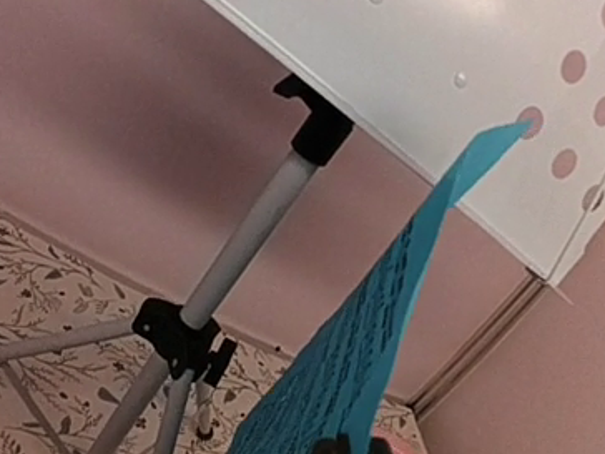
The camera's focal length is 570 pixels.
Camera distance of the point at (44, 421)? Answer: 0.527 m
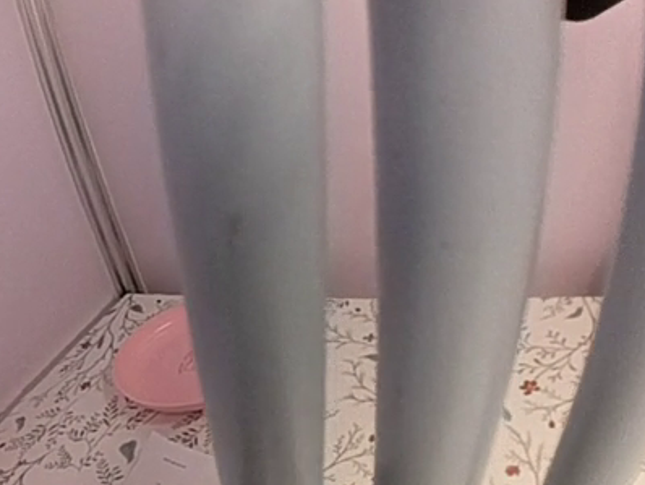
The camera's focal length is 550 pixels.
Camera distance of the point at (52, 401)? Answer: 0.575 m
